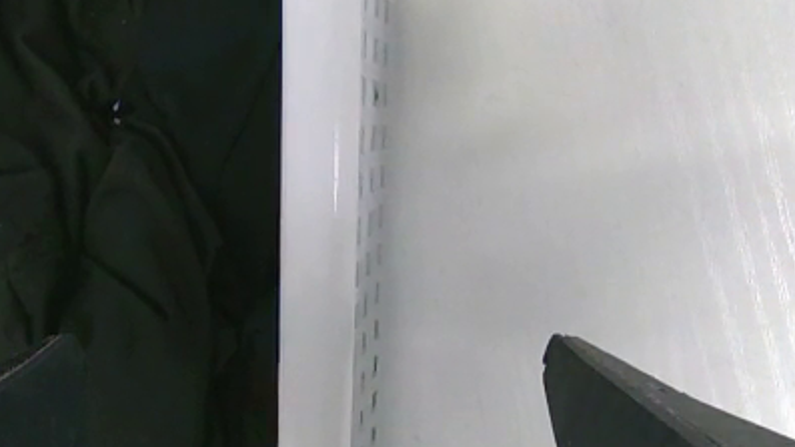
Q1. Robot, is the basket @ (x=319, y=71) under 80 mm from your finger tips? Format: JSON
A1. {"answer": true}

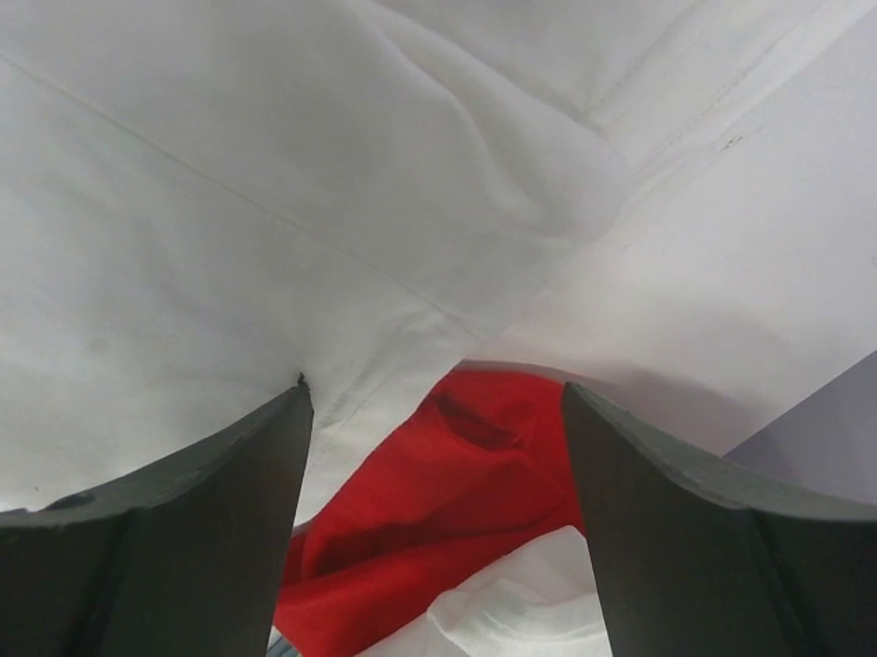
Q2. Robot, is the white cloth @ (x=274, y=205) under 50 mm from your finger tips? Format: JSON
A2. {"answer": false}

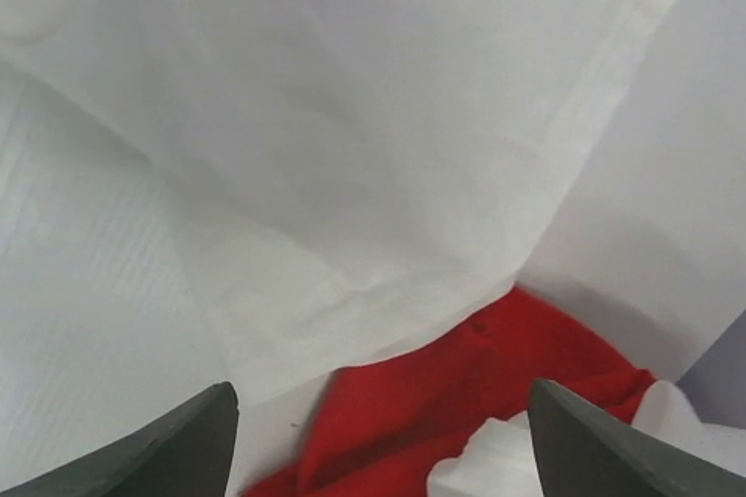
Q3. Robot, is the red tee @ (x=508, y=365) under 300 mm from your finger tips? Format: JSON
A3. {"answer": true}

